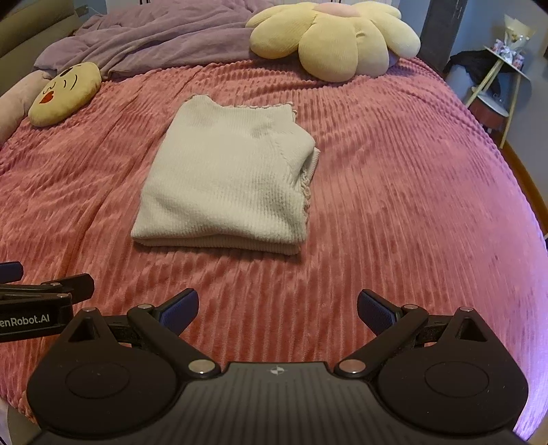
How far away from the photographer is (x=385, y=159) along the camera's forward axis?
1.241 ft

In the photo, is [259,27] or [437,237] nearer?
[437,237]

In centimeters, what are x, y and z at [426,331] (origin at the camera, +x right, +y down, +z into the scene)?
(5.5, 3.7, 7.8)

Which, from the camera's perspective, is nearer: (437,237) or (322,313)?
(322,313)

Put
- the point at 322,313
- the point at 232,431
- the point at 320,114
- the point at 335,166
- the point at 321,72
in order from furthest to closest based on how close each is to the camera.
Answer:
the point at 321,72 → the point at 320,114 → the point at 335,166 → the point at 322,313 → the point at 232,431

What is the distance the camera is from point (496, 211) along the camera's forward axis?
1.083ft

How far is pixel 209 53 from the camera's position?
1.863 feet

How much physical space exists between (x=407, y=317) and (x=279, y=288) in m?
0.180

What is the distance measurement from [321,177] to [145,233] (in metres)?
0.238

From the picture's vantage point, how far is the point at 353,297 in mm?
249

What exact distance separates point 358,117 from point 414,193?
0.197 meters

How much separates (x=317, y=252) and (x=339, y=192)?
100mm

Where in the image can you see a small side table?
(496, 79)

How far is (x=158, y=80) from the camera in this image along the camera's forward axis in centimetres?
52.5

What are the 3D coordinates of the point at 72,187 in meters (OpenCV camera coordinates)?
(-0.348, -0.075, 0.327)

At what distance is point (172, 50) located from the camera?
563 millimetres

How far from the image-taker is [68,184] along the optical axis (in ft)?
1.091

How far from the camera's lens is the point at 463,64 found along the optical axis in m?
1.368
